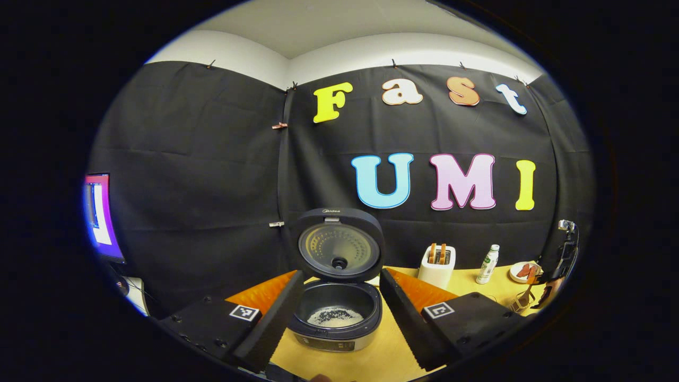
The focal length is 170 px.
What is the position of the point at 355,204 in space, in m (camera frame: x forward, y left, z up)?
(0.943, -0.091, -0.073)

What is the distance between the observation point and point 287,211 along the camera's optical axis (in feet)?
3.609

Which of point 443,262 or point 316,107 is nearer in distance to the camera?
point 443,262

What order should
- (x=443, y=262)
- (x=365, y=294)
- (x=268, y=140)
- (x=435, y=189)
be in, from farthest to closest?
(x=268, y=140) → (x=435, y=189) → (x=443, y=262) → (x=365, y=294)

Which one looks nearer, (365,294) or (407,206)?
(365,294)

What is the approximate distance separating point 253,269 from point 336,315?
0.694 metres

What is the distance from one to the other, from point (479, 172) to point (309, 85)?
1.310m

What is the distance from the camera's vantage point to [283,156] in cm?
110.5

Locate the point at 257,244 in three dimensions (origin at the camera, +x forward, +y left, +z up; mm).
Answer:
(896, 494, -351)

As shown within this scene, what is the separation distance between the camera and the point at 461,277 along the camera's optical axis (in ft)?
1.799

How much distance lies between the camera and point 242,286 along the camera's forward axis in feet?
2.406

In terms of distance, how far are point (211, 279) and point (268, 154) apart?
3.069ft

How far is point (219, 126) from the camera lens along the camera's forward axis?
69.8 cm

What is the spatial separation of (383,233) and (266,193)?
2.464ft

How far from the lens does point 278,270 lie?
1002 mm

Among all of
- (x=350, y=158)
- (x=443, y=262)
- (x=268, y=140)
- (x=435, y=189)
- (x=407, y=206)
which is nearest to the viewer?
(x=443, y=262)

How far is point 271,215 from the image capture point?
3.350 ft

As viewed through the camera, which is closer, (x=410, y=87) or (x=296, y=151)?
(x=410, y=87)

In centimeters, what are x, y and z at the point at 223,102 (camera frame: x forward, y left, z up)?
(68.4, 68.2, 60.8)

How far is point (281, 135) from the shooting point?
1.114 meters

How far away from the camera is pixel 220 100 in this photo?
0.665 meters

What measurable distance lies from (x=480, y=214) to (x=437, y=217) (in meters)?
0.242

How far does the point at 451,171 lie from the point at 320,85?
1.089 meters
